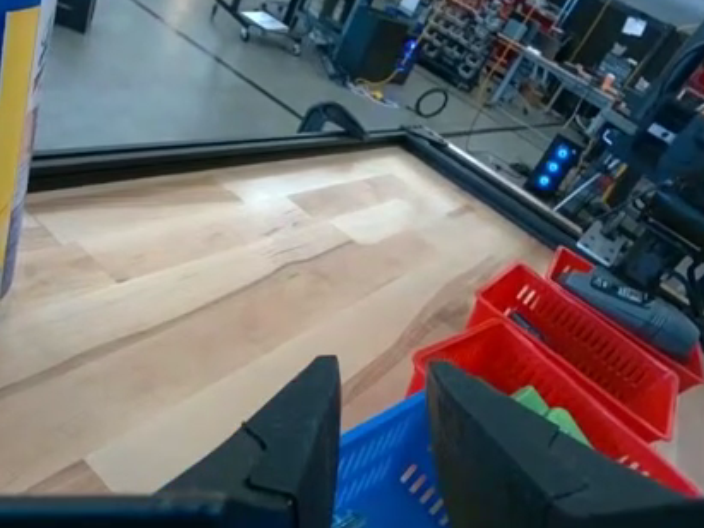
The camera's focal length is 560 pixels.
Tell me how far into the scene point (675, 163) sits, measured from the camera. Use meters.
0.51 meters
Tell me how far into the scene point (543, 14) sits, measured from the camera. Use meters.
3.76 meters
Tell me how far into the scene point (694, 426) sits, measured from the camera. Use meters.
0.46 meters
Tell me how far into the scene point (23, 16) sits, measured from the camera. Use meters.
0.18 meters
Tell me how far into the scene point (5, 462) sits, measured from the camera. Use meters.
0.21 meters
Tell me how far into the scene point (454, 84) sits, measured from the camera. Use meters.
4.25 meters
